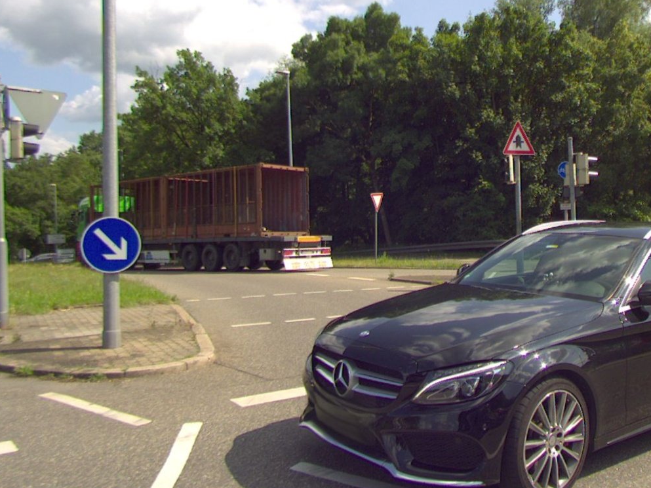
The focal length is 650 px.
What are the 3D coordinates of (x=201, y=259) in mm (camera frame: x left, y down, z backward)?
(4763, 564, -26574)

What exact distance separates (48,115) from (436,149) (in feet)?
79.2

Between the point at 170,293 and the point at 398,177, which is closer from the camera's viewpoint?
the point at 170,293

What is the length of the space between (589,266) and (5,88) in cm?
828

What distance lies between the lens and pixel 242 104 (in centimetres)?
3697

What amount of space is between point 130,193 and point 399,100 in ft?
42.1

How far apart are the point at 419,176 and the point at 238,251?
44.2 ft

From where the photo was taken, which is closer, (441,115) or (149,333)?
(149,333)

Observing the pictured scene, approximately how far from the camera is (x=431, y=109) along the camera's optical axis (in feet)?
99.0

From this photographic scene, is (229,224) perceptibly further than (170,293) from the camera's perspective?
Yes

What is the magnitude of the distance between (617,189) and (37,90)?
27854 millimetres

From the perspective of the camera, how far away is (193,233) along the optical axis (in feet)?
87.7

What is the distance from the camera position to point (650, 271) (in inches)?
159

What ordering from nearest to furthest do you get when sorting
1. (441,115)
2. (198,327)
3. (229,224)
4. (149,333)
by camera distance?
(149,333), (198,327), (229,224), (441,115)

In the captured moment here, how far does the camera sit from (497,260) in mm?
5144

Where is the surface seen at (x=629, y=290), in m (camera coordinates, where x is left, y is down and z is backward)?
(-1.88, 0.28, -3.83)

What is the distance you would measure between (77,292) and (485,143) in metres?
21.3

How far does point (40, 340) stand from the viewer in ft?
29.4

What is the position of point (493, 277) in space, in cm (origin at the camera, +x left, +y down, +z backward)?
(-137, 26, -514)

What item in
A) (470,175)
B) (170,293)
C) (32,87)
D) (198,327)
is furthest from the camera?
(470,175)

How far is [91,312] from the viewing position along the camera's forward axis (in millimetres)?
11629

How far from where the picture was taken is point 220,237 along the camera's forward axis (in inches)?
1008

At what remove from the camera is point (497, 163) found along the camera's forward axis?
28336 millimetres
